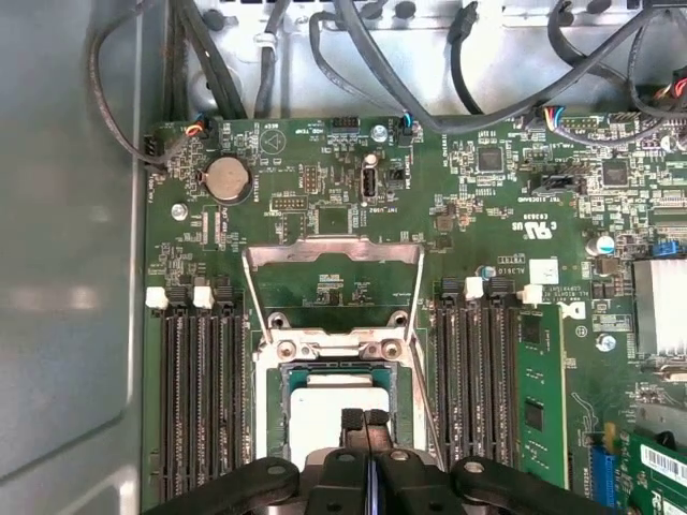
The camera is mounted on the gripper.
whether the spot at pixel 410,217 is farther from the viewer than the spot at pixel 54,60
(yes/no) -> yes
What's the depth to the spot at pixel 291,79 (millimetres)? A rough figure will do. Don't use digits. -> two hundred twenty millimetres
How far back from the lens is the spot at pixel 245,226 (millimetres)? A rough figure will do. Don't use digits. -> one hundred ninety-nine millimetres
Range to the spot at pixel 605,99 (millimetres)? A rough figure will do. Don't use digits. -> two hundred twelve millimetres
